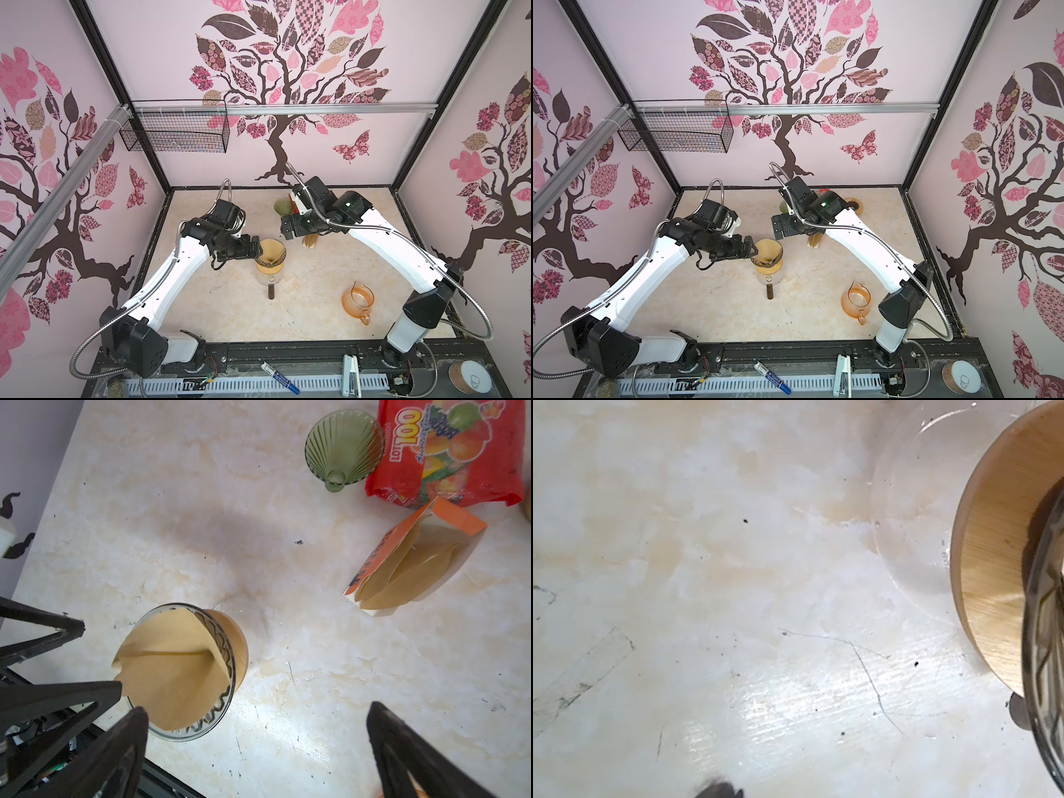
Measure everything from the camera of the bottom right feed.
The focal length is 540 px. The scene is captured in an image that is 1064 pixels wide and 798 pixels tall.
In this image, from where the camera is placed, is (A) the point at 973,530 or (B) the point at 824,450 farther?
(B) the point at 824,450

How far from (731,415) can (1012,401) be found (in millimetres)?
137

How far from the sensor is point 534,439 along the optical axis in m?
0.26

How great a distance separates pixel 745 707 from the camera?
0.30 meters

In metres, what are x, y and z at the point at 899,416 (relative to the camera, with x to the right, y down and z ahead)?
(0.047, -0.083, 0.260)

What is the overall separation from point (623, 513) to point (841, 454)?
0.308ft

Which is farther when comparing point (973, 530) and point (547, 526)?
point (547, 526)

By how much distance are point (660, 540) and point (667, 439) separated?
0.135ft

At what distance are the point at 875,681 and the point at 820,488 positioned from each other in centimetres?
9.8

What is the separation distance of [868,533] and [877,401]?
6.1 centimetres

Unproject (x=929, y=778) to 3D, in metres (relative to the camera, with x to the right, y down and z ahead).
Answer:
(0.073, 0.093, 0.313)

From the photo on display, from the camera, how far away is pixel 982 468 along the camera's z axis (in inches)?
6.07

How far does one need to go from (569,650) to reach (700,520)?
7.2cm

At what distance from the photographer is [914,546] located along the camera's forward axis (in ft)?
0.91

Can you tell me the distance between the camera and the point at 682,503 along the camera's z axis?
269mm

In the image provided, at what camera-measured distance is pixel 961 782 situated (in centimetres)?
31.5

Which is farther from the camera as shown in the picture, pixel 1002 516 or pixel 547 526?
pixel 547 526

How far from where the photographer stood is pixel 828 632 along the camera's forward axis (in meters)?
0.29

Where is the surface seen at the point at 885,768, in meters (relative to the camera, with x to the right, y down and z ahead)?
(0.049, 0.085, 0.309)

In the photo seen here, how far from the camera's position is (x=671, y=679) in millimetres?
291

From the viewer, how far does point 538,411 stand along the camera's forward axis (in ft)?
0.85
